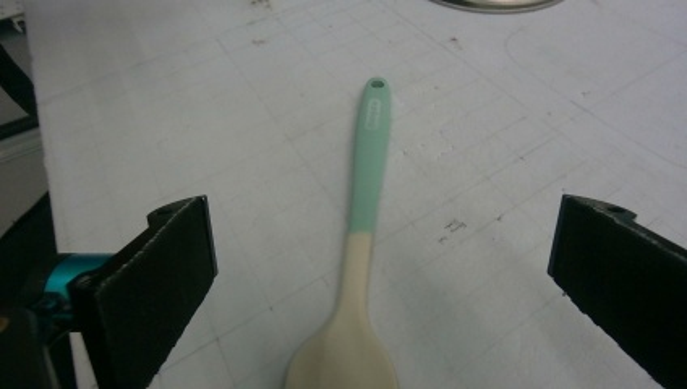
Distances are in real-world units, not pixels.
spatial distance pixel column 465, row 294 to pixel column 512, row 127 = 0.103 m
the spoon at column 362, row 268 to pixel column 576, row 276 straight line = 0.084 m
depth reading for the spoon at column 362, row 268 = 0.151 m
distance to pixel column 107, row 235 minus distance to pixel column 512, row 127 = -0.027 m
